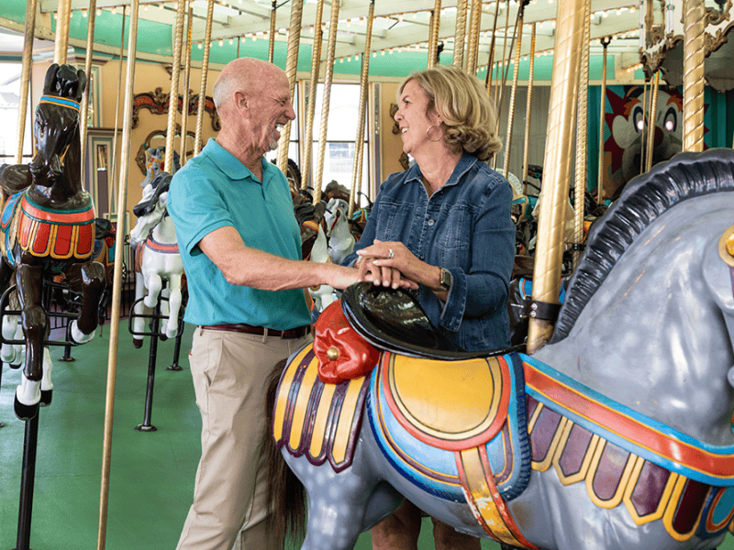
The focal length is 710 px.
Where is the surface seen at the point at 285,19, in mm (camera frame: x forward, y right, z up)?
(9614, -1107, 3481)

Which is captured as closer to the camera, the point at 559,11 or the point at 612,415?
the point at 612,415

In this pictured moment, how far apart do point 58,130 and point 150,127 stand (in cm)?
857

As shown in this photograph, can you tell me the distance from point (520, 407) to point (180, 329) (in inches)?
195

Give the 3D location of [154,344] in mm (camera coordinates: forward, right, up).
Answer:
(4511, -1363, -444)

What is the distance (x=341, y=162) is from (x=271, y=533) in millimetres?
11760

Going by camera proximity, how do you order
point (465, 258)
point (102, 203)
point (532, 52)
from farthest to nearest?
point (102, 203) → point (532, 52) → point (465, 258)

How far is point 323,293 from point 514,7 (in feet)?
20.5

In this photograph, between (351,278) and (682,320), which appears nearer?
(682,320)

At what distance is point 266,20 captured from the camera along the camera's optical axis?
938 cm

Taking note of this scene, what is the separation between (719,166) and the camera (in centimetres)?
115

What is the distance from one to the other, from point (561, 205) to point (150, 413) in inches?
141

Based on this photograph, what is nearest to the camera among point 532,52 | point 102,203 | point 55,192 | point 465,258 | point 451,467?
point 451,467

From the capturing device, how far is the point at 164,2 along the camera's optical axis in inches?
305

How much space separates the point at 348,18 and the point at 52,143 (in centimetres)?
691

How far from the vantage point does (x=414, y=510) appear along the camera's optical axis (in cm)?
207

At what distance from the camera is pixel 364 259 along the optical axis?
148cm

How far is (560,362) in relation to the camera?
1.32m

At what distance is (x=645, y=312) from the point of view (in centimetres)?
119

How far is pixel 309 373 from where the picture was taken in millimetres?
1648

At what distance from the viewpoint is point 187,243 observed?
174cm

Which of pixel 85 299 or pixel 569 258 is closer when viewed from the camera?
pixel 85 299

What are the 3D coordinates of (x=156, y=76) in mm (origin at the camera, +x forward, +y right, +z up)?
(10818, -3239, 3055)
